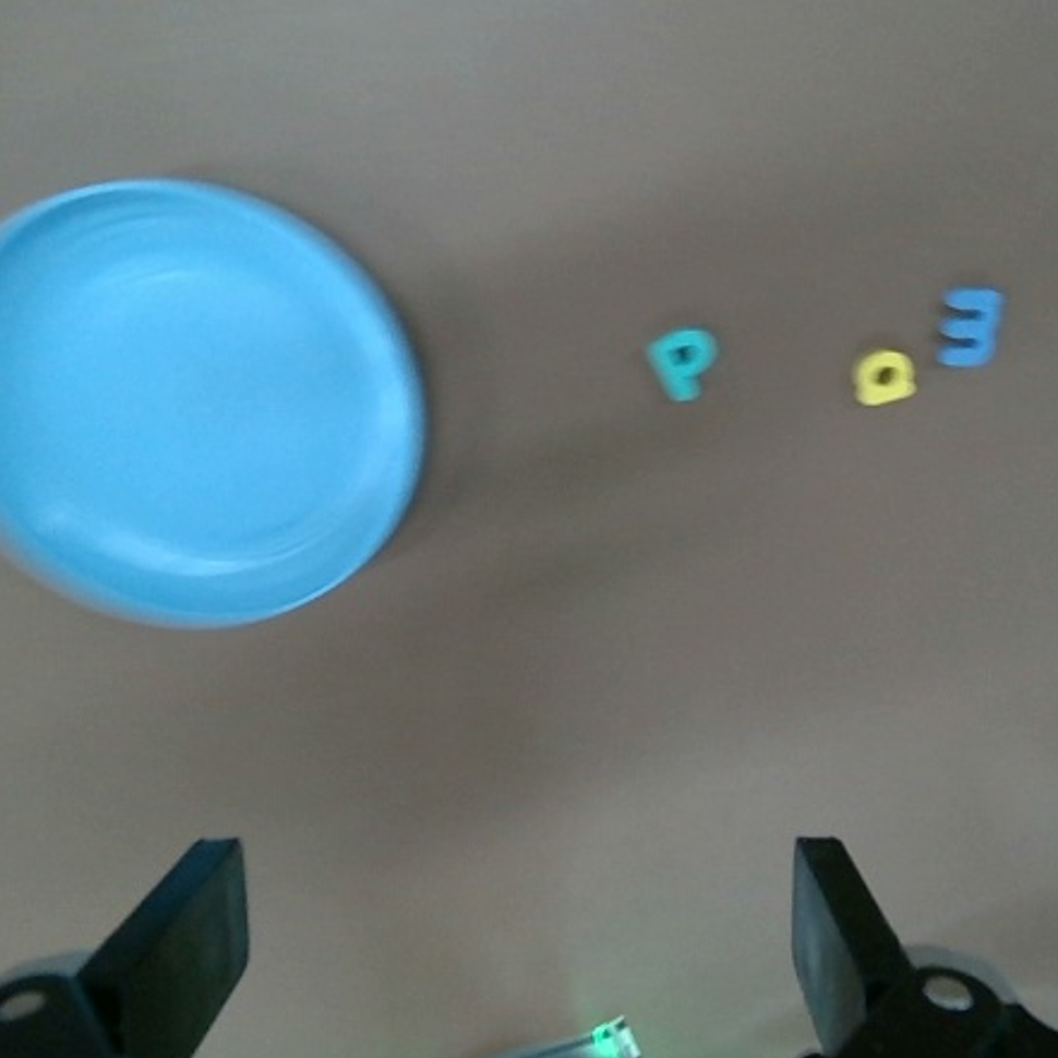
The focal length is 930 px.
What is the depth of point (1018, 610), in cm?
51.6
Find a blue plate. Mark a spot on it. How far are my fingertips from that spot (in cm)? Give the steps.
Where the fingertips would meet: at (522, 858), depth ~ 16.4 cm
Blue plate: at (171, 394), depth ~ 41.1 cm
Forward = object depth - fingertip depth = 41.1 - 16.4 = 24.7 cm
Right of the fingertips ~ -17.1 cm
Down from the fingertips ~ -11.2 cm
Straight-line distance = sqrt(forward**2 + right**2 + down**2) = sqrt(24.7**2 + (-17.1)**2 + (-11.2)**2) = 32.1 cm
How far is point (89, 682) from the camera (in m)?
0.47
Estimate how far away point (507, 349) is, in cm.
42.8
